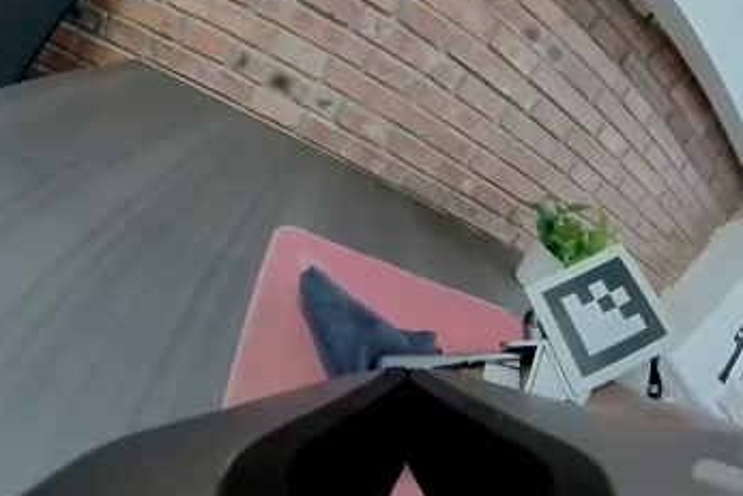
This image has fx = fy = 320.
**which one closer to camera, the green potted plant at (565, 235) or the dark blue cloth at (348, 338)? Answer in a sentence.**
The dark blue cloth is the nearer one.

